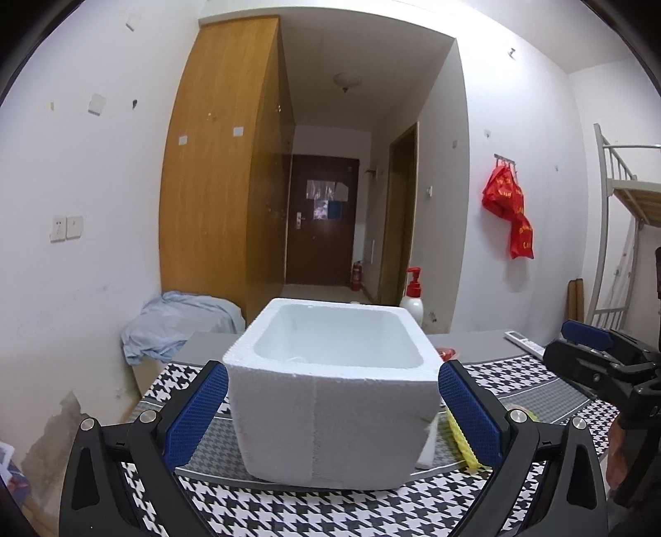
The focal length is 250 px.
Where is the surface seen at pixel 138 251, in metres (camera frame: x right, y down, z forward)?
(-1.045, -0.192, 1.070)

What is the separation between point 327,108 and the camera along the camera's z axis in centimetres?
275.3

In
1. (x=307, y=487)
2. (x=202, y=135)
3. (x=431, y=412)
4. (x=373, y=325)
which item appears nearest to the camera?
(x=431, y=412)

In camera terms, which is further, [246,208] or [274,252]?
[274,252]

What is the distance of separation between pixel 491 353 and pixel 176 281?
1.605 m

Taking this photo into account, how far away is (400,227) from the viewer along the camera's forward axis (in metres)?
2.798

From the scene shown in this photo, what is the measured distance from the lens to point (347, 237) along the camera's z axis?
3.907m

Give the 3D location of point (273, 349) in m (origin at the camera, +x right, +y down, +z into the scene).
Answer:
(-0.065, 0.069, 0.272)

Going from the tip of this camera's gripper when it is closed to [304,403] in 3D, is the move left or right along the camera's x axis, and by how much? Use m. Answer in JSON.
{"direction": "left", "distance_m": 0.021}

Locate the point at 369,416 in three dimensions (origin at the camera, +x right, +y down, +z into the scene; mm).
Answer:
(28, 100, 178)

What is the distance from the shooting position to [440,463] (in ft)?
0.786

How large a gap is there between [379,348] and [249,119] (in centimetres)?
142.7

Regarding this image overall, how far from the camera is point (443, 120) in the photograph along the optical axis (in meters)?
1.443

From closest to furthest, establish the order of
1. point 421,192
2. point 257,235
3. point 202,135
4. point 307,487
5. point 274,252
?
point 307,487 → point 202,135 → point 257,235 → point 421,192 → point 274,252

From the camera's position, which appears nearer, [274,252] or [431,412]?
[431,412]

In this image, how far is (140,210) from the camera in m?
1.033

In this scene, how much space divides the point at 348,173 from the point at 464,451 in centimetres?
394.5

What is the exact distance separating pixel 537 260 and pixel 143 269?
8.520ft

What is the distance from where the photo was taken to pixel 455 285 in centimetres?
146.3

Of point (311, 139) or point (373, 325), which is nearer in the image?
point (373, 325)

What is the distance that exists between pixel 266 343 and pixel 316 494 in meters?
0.175

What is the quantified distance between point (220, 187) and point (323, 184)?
2670 mm

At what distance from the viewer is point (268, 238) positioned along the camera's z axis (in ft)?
7.172

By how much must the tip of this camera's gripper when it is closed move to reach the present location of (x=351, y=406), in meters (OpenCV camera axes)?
(0.015, 0.054, 0.045)

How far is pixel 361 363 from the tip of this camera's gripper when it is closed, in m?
0.222

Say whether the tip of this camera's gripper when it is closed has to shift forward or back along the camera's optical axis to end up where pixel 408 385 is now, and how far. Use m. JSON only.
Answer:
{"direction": "forward", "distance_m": 0.039}

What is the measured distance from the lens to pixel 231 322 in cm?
128.9
